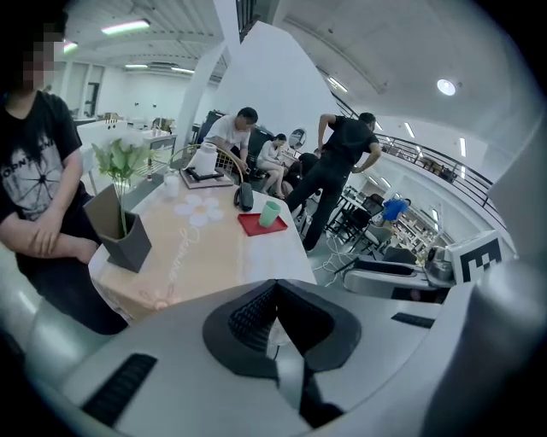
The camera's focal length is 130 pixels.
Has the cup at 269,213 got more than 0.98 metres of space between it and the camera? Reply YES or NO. NO
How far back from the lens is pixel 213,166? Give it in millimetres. 537 millimetres
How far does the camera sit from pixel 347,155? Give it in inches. 41.1 inches
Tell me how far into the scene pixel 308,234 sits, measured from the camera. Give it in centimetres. 146.1 centimetres
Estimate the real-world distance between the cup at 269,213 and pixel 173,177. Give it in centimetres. 37.0 centimetres
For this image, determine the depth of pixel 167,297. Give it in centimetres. 18.6 centimetres
